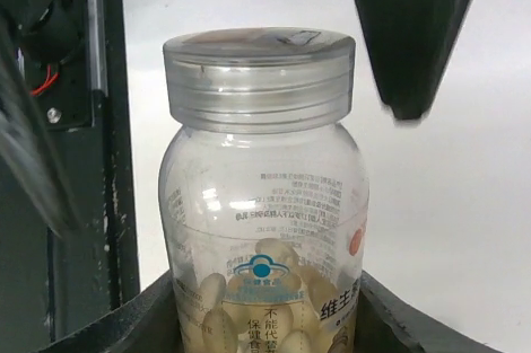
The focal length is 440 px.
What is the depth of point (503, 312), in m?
0.41
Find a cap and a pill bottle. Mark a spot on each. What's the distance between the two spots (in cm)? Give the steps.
Cap: at (253, 79), depth ≈ 7.8 cm
Pill bottle: at (263, 181), depth ≈ 8.8 cm
Gap in the image plane ≈ 1.7 cm
Depth gap = 8.8 - 7.8 = 1.0 cm
Total distance = √(gap in the image plane² + depth gap²) = √(1.7² + 1.0²) = 2.0 cm
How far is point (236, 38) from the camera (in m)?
0.09
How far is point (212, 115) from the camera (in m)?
0.08
